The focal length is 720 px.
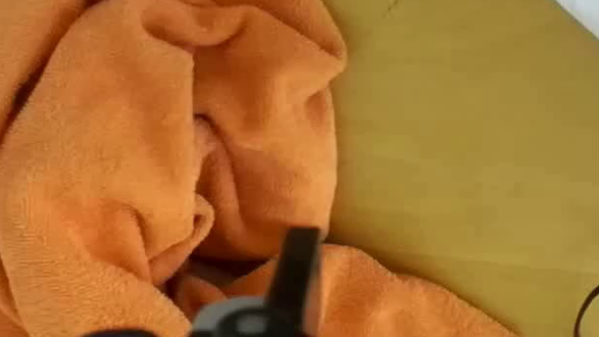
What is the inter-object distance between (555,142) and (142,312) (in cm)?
23.6

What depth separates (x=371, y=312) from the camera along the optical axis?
425mm

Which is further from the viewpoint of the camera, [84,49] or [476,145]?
[476,145]

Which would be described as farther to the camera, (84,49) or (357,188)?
(357,188)

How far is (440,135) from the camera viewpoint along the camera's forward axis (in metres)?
0.40

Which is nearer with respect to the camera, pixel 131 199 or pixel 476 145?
pixel 131 199

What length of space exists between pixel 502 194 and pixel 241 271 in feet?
0.56

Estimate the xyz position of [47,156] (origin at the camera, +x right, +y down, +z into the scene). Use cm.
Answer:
(-11.6, -0.6, 34.9)

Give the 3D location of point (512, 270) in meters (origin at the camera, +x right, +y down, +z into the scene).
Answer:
(0.131, 0.063, 0.429)

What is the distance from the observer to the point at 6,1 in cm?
36.6

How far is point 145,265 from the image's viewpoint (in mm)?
373

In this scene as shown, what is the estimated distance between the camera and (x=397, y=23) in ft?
1.26

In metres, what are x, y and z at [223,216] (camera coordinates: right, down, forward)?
(-0.044, 0.028, 0.431)

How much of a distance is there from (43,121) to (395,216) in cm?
20.2

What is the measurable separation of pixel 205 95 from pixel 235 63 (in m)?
0.02

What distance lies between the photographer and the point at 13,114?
1.200ft

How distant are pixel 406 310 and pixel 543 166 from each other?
4.74 inches

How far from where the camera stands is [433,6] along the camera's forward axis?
37.5 cm

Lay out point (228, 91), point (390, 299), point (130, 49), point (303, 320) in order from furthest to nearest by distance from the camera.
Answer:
point (390, 299), point (228, 91), point (130, 49), point (303, 320)

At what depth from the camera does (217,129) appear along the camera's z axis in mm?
387

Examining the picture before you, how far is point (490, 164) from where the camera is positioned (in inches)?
15.90

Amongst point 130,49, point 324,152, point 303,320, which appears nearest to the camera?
point 303,320

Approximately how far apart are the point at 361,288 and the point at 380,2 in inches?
6.58
